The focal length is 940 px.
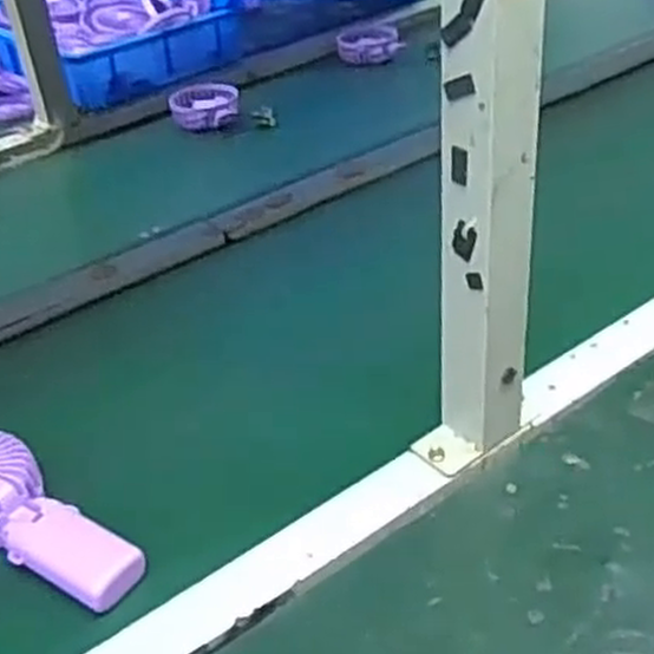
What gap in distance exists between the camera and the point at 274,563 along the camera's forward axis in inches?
23.09

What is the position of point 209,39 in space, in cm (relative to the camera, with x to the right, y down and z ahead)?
(-17.8, -43.4, 141.1)

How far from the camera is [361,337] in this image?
82.0 cm

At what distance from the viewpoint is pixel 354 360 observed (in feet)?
2.659

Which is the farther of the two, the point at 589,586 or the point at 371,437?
the point at 371,437

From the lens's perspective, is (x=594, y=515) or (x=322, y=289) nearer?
(x=594, y=515)

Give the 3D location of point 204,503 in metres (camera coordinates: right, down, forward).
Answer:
(-0.097, 0.140, 0.742)

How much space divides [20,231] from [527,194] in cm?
70.0

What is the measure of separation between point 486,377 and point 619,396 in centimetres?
15.3

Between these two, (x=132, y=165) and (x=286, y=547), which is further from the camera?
(x=132, y=165)

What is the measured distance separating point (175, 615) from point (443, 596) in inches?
6.33

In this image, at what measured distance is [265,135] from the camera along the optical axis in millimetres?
1291

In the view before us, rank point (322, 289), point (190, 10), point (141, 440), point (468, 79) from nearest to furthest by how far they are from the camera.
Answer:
point (468, 79), point (141, 440), point (322, 289), point (190, 10)

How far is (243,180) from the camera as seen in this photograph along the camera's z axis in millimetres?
1182

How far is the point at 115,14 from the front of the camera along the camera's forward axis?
59.22 inches

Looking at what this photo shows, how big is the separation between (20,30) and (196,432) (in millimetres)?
729

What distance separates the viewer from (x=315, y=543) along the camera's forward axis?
0.599 m

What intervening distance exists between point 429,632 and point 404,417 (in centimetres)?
27.6

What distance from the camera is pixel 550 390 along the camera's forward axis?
0.719m

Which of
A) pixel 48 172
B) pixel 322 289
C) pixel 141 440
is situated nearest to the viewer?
pixel 141 440

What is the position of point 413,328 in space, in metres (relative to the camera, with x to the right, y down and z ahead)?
(0.077, 0.002, 0.829)

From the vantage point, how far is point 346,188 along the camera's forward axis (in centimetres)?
104.4

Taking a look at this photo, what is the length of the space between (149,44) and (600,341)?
2.878 feet
